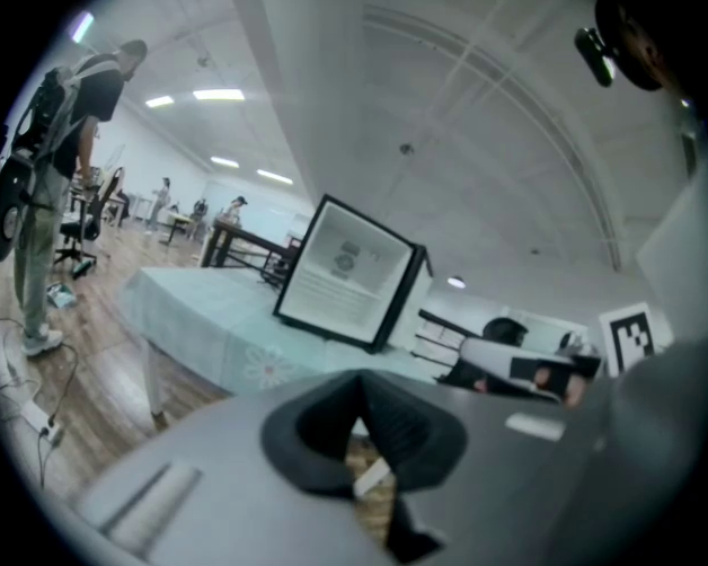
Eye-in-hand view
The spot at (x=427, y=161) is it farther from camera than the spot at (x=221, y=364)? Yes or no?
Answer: yes
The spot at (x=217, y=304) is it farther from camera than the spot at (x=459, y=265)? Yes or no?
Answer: no
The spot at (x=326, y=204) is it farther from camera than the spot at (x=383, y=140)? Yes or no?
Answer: no
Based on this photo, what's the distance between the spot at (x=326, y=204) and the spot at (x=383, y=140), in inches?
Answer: about 90.5 inches
